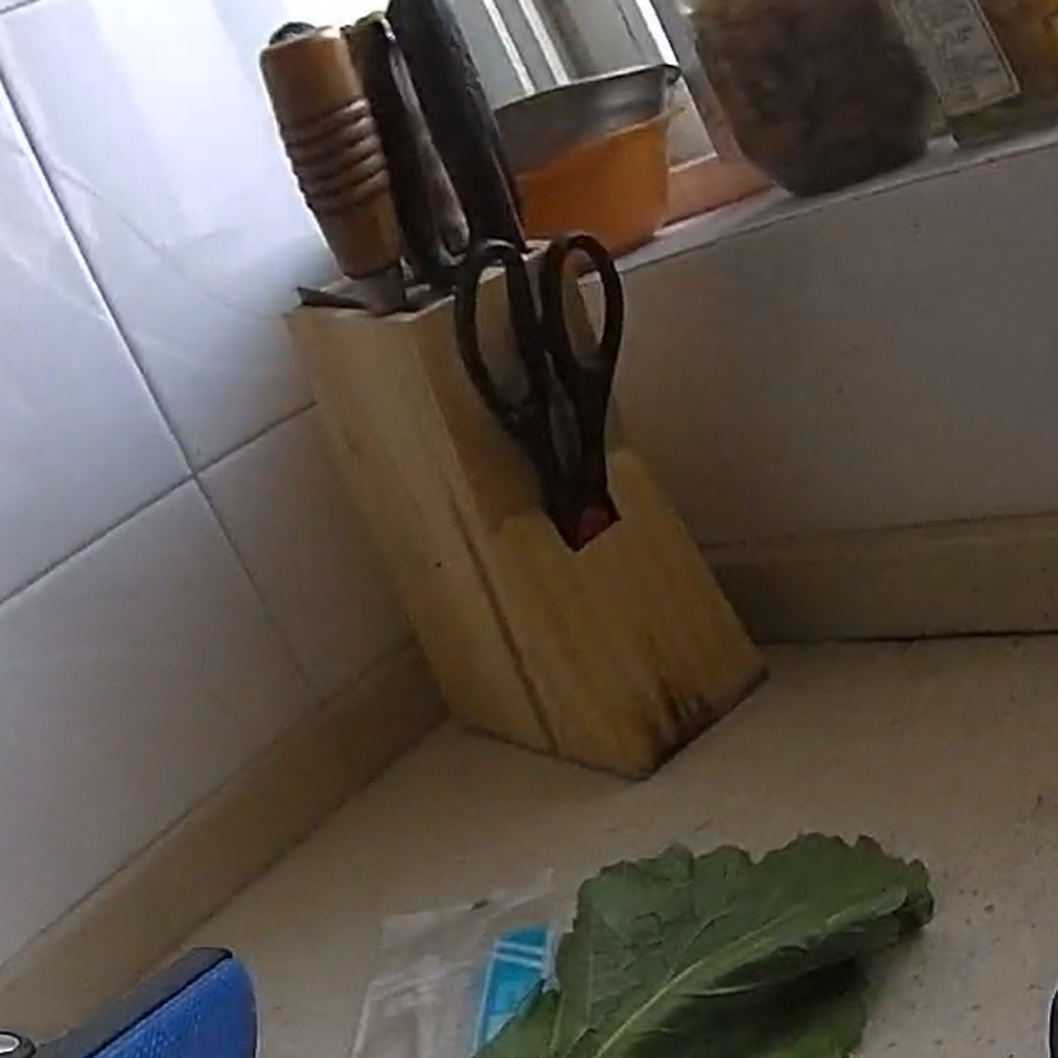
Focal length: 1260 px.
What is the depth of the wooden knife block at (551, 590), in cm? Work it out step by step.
Actual size ≈ 19.7 cm
Edge pixels: (393, 316), (654, 768)
Apparent size = √((654 − 393)² + (768 − 316)²) = 522 px
Depth = focal length × actual size ÷ apparent size = 1260 × 19.7 ÷ 522 = 47.6 cm
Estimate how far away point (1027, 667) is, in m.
0.435
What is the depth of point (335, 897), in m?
0.501
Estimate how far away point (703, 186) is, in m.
0.566
